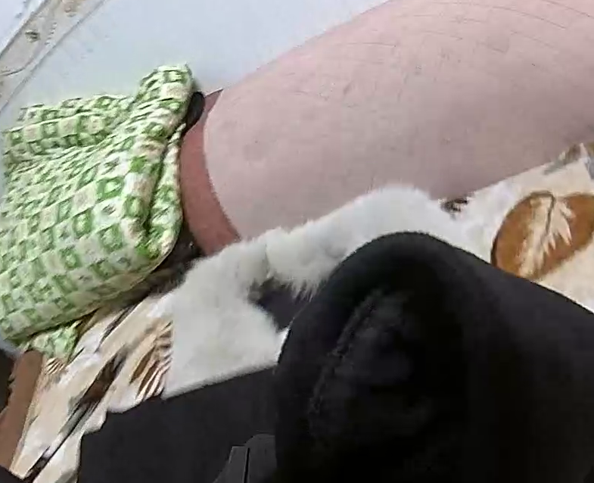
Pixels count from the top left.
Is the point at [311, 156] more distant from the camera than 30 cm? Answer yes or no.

Yes.

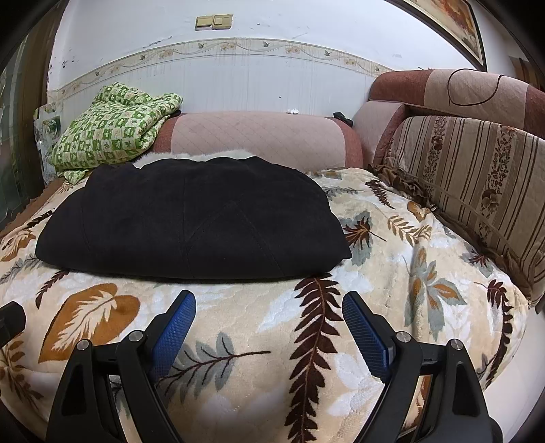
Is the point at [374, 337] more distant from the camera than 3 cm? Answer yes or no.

Yes.

